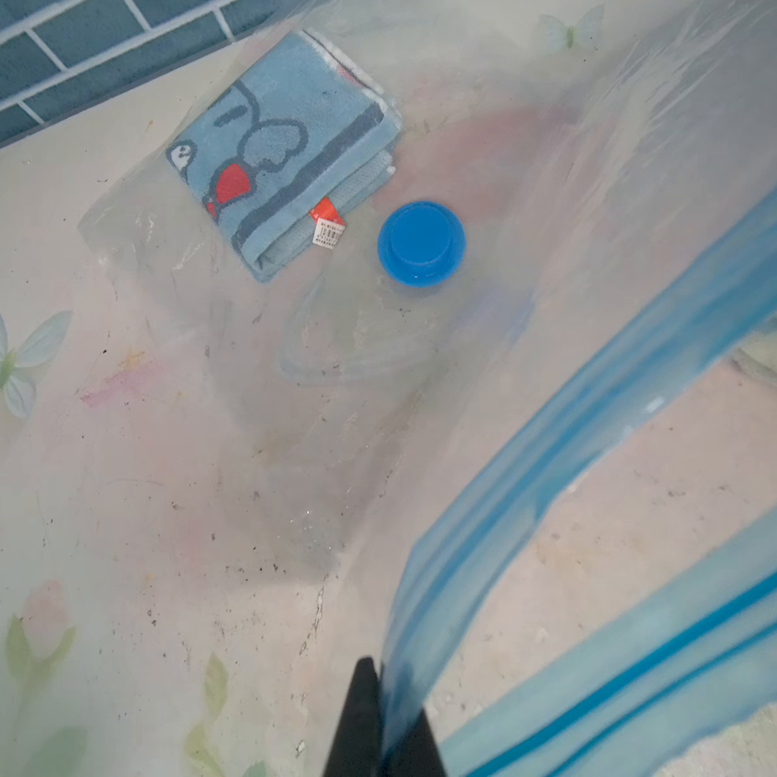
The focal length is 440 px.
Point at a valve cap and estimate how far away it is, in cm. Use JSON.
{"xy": [422, 243], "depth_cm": 26.1}
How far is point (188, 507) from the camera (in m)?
0.282
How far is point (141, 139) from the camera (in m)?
0.371
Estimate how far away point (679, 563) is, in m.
0.208
